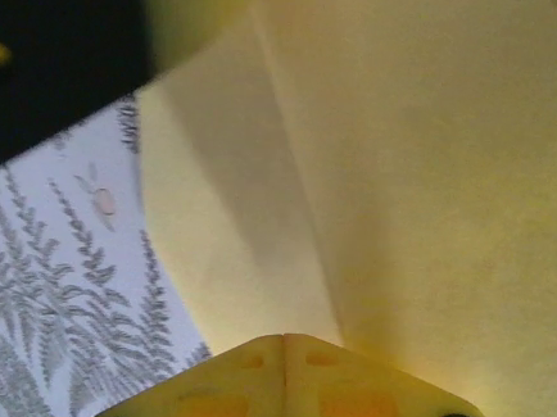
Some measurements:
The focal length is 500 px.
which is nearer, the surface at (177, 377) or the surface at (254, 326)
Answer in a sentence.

Of the two, the surface at (177, 377) and the surface at (254, 326), the one nearest the camera is the surface at (177, 377).

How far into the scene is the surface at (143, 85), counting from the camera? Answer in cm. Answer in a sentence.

The surface at (143, 85) has a depth from the camera of 5.1 cm.

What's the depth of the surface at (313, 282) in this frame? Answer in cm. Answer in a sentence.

The distance between the lens and the surface at (313, 282) is 9.5 cm.

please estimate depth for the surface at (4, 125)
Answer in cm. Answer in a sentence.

The z-distance from the camera to the surface at (4, 125) is 4.7 cm.

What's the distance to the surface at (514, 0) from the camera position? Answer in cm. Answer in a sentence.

From the viewpoint of this photo, the surface at (514, 0) is 5.9 cm away.

